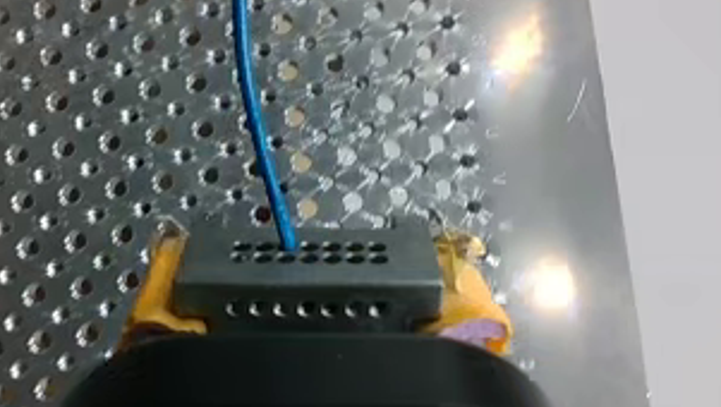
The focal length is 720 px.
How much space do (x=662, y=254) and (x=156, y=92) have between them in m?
0.244

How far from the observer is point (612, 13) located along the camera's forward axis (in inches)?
13.97

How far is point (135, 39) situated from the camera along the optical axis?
1.051 feet

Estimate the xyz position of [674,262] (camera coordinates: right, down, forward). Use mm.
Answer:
(145, 27, 345)

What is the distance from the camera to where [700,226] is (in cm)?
34.8

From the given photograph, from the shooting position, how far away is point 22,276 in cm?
31.4

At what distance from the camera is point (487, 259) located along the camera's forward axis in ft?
1.079

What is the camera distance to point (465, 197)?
0.333 m

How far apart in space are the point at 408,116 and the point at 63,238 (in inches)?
6.47

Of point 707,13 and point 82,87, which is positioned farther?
point 707,13

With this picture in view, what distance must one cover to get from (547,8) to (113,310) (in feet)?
0.790

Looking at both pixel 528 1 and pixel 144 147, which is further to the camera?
pixel 528 1

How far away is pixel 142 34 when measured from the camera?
1.053 feet

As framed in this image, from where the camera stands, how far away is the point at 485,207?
1.093 ft

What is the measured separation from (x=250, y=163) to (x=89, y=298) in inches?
3.63

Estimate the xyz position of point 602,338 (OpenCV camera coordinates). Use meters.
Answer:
(0.108, 0.061, 0.331)

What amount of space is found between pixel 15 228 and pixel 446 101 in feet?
0.669

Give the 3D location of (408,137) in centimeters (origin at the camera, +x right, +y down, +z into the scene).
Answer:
(2.2, -3.0, 33.3)

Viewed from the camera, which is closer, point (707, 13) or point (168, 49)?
point (168, 49)

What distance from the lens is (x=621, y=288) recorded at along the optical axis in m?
0.333

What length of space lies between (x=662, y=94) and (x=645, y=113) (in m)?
0.012
